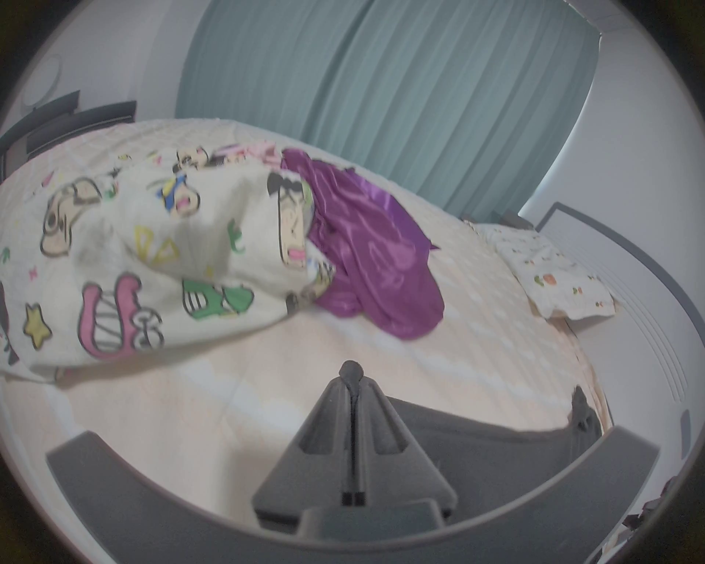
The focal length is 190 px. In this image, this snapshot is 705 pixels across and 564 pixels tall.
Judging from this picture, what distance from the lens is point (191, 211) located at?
75 mm

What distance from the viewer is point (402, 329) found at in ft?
0.501

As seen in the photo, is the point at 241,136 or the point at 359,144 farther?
the point at 359,144

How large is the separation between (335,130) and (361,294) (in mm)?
1391

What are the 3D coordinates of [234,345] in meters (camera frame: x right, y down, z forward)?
(-0.070, 0.038, 0.099)

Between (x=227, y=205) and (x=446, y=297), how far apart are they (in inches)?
9.90

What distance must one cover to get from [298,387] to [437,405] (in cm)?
10.2

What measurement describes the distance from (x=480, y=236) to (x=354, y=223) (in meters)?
0.874

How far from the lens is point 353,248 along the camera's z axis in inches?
5.88

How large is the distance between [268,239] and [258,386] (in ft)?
0.264

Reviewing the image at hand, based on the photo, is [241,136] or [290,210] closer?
[290,210]

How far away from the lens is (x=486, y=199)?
3.711 ft

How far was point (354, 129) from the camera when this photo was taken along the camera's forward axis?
1047 mm

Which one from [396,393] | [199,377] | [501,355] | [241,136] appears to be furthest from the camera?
[241,136]

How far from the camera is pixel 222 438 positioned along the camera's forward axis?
6.3 cm

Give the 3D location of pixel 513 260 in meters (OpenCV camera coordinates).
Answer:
(0.580, -0.078, 0.553)

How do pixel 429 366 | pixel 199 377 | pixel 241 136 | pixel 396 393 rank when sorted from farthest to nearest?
pixel 241 136
pixel 429 366
pixel 396 393
pixel 199 377

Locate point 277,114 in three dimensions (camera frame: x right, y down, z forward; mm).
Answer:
(-540, -1213, 1041)

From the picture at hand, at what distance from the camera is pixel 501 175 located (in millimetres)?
995

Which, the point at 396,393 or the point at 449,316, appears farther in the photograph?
the point at 449,316

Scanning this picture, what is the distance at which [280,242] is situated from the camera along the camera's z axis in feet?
0.323

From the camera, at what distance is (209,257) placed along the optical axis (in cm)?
9.0

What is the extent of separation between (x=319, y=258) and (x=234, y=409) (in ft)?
0.323
